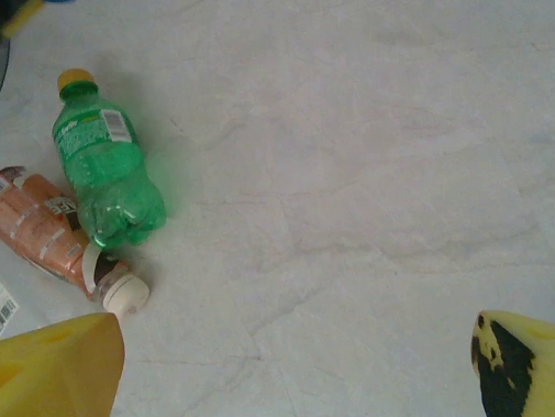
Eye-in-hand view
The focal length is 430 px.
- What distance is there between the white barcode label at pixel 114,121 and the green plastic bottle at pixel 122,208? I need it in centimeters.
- 7.0 cm
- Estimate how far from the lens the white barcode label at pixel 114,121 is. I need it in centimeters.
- 33.4 cm
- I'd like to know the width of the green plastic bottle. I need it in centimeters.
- 6.1 cm
